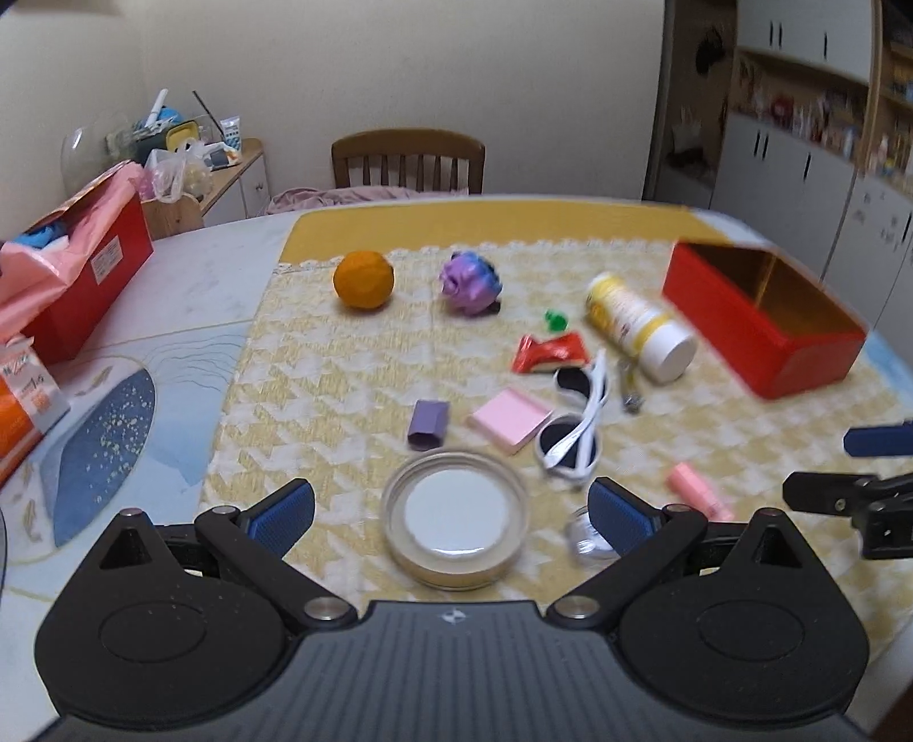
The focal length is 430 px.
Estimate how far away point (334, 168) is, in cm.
112.2
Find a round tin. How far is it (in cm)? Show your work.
Location: (455, 511)
Edges: (382, 519), (528, 519)
Apparent size = 528 - 382 = 146 px
Physical size ~ 7.4 cm
Depth = focal length * physical size / apparent size = 430 * 7.4 / 146 = 21.8 cm
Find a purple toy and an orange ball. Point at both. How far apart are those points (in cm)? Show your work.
Purple toy: pixel (473, 287), depth ~ 35.5 cm
Orange ball: pixel (363, 279), depth ~ 35.9 cm
Gap in the image plane ~ 9.6 cm
Depth gap = 35.9 - 35.5 = 0.4 cm
Distance = sqrt(gap in the image plane**2 + depth gap**2) = sqrt(9.6**2 + 0.4**2) = 9.6 cm
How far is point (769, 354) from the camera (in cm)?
28.0
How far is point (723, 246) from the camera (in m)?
0.405
